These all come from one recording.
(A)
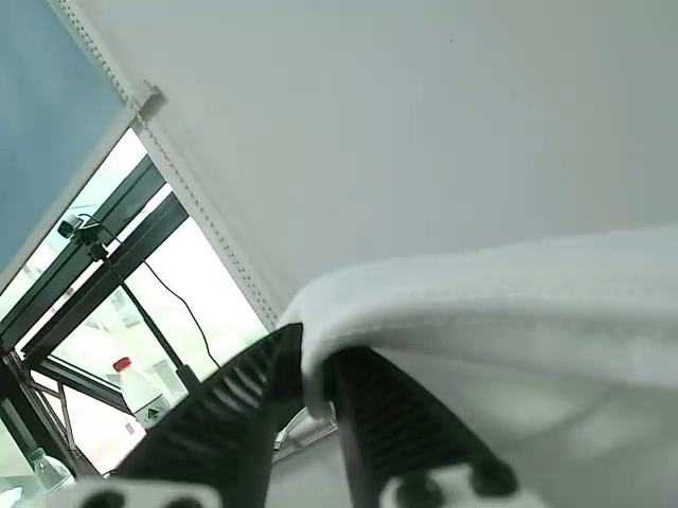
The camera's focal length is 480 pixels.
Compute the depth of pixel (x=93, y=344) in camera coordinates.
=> approx. 119.9cm
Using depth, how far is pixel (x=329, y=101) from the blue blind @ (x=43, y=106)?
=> approx. 63.2cm
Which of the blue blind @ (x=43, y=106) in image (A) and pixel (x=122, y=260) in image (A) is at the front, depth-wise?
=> the blue blind @ (x=43, y=106) in image (A)
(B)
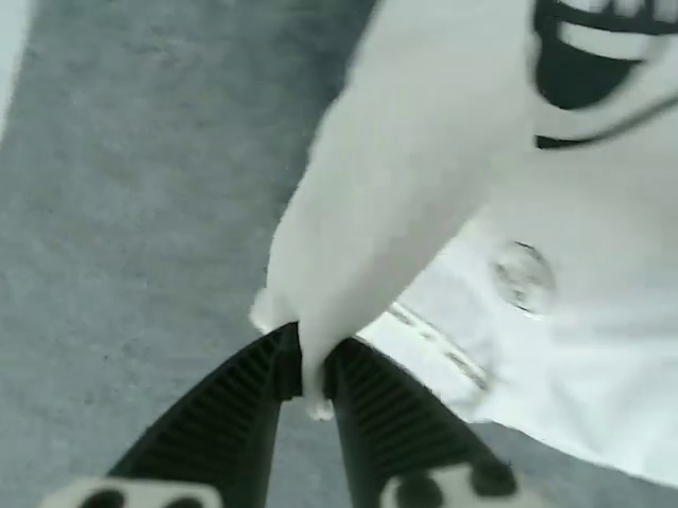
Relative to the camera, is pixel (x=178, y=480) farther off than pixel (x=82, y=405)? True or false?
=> false
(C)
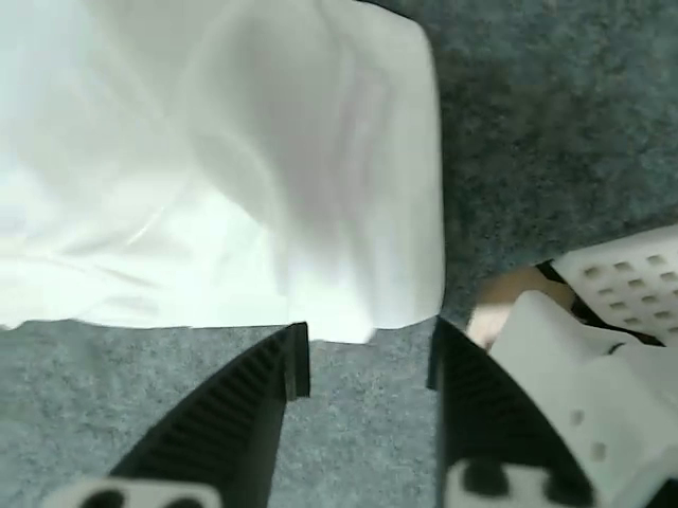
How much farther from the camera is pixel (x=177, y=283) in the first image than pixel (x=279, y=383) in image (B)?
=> 96.2cm
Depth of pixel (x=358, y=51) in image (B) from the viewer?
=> approx. 21.8cm
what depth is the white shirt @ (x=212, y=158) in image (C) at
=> approx. 17.2cm
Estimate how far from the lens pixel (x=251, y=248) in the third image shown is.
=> approx. 18.3cm
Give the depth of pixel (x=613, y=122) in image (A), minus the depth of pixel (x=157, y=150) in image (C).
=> 26.2cm
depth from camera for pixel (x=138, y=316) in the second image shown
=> approx. 29.4cm
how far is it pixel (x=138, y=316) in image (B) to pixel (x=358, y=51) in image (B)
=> approx. 20.0cm
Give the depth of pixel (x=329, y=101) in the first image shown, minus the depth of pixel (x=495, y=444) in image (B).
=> 27.4cm
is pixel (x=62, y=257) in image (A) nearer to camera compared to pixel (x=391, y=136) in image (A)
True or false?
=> false
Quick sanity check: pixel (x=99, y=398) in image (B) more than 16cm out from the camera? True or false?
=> true
